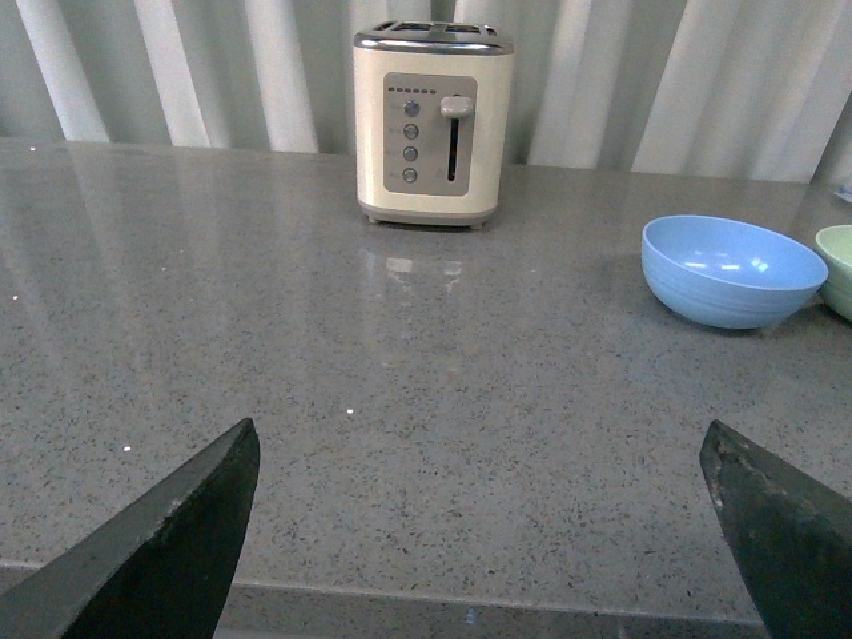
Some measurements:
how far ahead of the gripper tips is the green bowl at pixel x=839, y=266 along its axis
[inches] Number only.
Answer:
11.9
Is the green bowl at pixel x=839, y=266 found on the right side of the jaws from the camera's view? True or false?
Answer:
true
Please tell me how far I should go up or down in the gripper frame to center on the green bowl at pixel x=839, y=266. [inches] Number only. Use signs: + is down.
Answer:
3.8
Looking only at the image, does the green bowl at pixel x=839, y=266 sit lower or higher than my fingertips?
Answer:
higher
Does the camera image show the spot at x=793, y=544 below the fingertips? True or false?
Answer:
true
